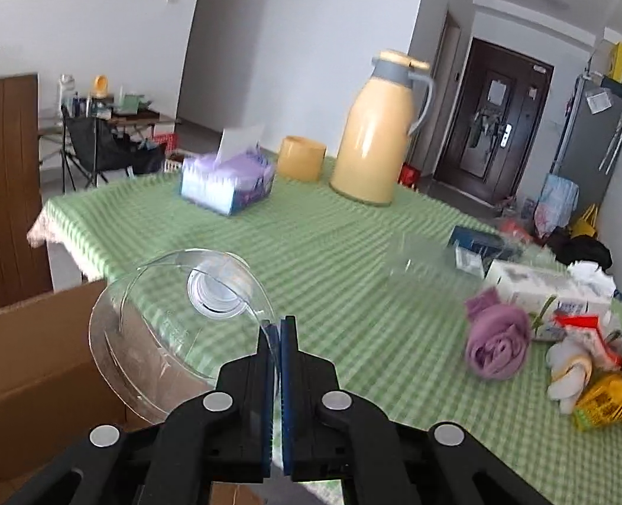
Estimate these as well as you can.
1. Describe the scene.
A gripper holds a clear container beside a table in a home. A jug, a cup, tissues and various small items sit on the table. A dark door and a folding chair are in the background.
2. Taking depth into account, what's the distance between the grey lid seen at [391, 72] and the short yellow cup seen at [301, 159]? Answer in a sentence.
That's roughly 25.8 centimetres.
3. What's the depth of the purple crumpled cloth seen at [498, 345] in this frame? Answer in a sentence.
I'd say 31.3 centimetres.
4. What's the camera depth reading for the white carton seen at [545, 292]? Answer in a sentence.
I'd estimate 39.3 centimetres.
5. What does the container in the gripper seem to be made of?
Clear plastic
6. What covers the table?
A green and white checked cloth covers the table.
